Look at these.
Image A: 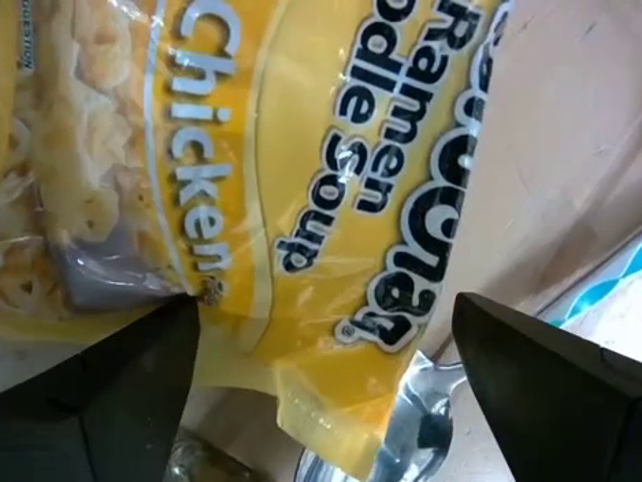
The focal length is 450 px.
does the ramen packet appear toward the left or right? Left.
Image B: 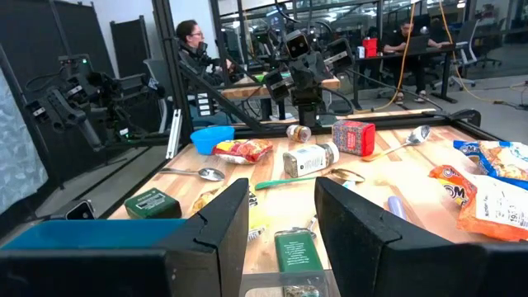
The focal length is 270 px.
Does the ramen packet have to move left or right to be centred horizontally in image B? Left.
